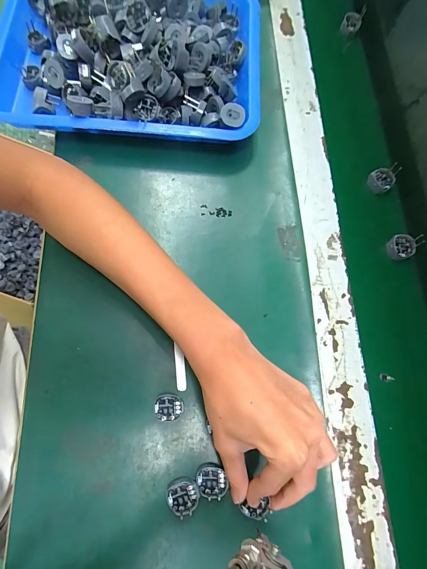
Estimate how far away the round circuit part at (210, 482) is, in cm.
26.3
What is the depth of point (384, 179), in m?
0.35
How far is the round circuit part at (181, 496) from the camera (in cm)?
26.0
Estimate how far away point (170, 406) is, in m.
0.28
